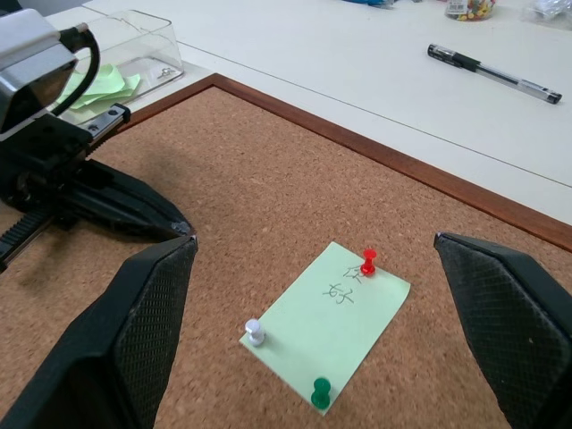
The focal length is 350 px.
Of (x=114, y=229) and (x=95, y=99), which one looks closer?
(x=114, y=229)

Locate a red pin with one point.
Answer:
[366, 261]

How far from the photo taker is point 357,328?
6.61 inches

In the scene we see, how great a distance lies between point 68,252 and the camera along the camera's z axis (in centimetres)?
21.7

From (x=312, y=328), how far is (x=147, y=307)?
0.12m

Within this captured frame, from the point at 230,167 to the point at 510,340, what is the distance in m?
0.22

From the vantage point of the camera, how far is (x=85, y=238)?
224 millimetres

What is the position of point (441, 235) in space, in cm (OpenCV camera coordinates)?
(4.6, 0.6, 10.1)

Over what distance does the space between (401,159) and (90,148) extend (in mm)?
205

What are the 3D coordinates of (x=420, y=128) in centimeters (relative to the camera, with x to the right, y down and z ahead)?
(11.7, -7.3, 29.4)

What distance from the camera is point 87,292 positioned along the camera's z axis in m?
0.20

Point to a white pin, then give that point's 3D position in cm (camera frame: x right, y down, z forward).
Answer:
(256,333), at (-1.2, 5.6, 16.4)

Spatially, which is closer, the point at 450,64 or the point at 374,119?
the point at 374,119

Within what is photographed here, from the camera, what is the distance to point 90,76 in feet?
0.71

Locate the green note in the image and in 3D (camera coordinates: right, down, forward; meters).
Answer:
(329, 320), at (0.024, 0.052, 0.172)

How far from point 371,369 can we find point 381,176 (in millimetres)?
131

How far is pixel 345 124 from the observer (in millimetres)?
307

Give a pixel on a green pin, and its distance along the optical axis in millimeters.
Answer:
[322,391], 147 millimeters

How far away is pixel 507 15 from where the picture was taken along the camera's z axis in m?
0.46

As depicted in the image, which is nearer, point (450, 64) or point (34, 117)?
point (34, 117)

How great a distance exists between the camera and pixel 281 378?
0.510ft
